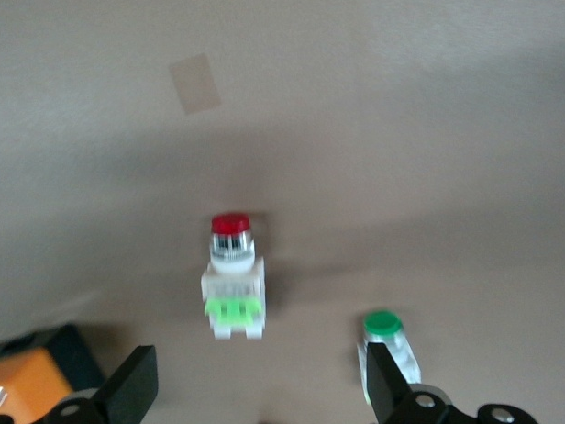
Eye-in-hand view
Quick one: depth of the spot at pixel (10, 41)? In cm, please. Round it.
20 cm.
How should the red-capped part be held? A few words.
Gently, by its white body
Is the red button at (234, 279) less than 10 cm out from the lens?
No.
Q: distance between the red button at (234, 279) and the spot at (26, 383)? In cm, please. Round it.
14 cm.
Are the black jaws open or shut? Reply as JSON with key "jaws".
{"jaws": "open"}
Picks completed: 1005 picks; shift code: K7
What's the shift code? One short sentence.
The shift code is K7.
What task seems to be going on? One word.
Grasping
